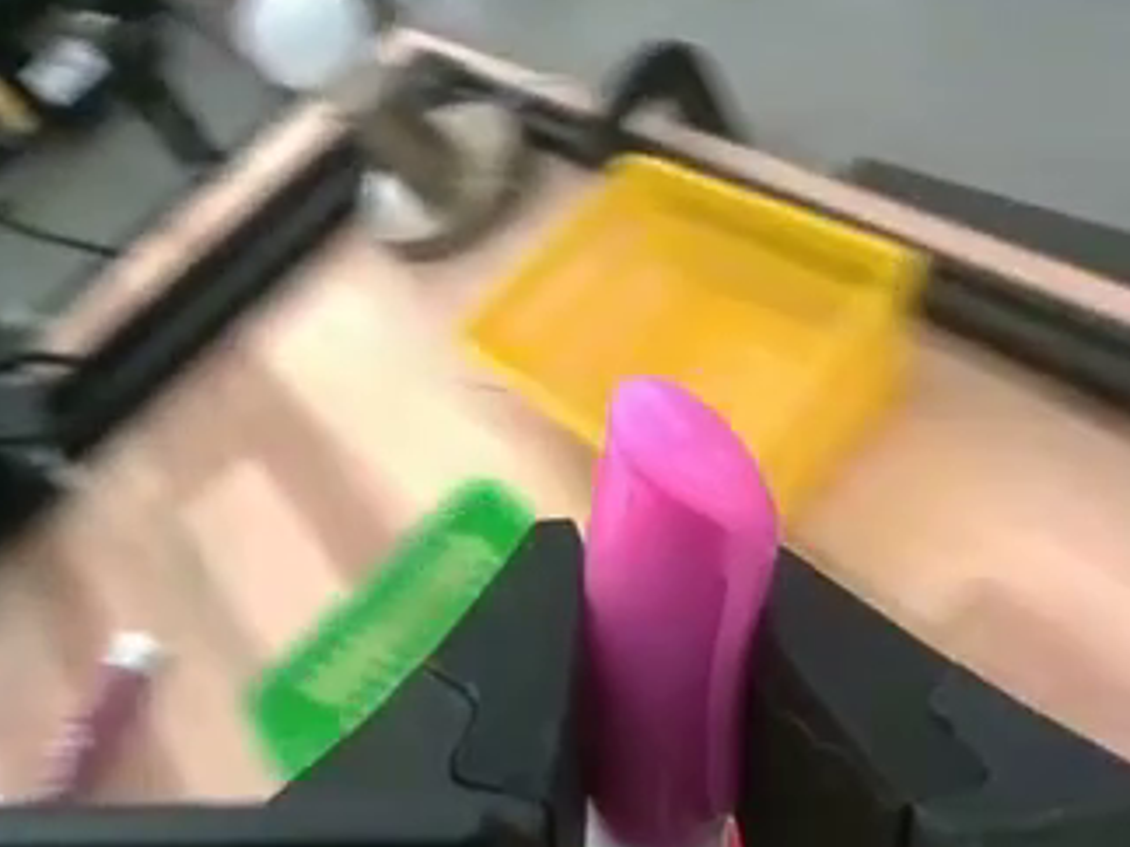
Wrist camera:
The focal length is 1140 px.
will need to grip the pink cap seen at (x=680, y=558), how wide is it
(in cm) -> 1.2 cm
